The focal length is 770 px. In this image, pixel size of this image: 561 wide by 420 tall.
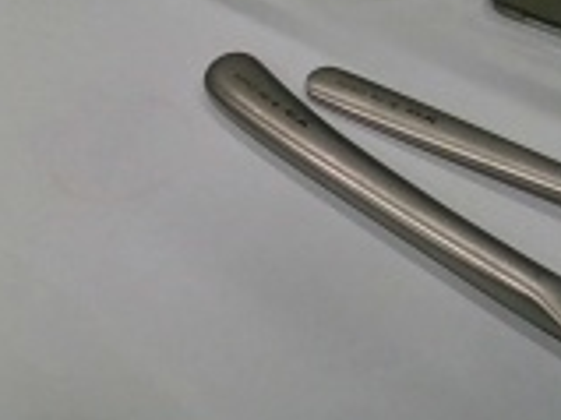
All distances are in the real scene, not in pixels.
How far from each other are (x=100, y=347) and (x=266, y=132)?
0.069 meters

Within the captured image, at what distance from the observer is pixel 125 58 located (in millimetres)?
222

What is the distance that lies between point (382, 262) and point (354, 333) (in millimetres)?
19

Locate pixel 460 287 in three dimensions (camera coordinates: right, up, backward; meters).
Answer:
(0.036, -0.016, -0.166)

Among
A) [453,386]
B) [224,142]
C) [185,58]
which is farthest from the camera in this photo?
[185,58]

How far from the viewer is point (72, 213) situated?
185 millimetres

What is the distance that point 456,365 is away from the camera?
15.5 cm

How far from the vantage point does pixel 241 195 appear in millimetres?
185

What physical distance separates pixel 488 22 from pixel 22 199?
0.445 ft

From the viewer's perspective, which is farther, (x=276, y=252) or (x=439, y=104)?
(x=439, y=104)

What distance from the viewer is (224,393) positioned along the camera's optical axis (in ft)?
0.501

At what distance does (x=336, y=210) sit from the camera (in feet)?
0.594

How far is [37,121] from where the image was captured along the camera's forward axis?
20.7cm

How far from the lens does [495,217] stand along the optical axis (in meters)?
0.177

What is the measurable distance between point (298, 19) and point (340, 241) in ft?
0.272

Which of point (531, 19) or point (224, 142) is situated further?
point (531, 19)

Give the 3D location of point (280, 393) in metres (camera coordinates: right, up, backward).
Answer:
(0.000, -0.036, -0.152)

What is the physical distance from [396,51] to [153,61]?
6.8 cm

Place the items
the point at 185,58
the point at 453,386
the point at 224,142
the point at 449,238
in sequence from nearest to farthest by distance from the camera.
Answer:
1. the point at 453,386
2. the point at 449,238
3. the point at 224,142
4. the point at 185,58

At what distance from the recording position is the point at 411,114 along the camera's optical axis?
0.642ft

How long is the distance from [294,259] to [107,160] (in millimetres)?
58

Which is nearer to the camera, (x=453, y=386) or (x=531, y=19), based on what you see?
(x=453, y=386)

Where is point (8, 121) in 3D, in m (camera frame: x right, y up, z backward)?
(-0.077, 0.025, -0.208)
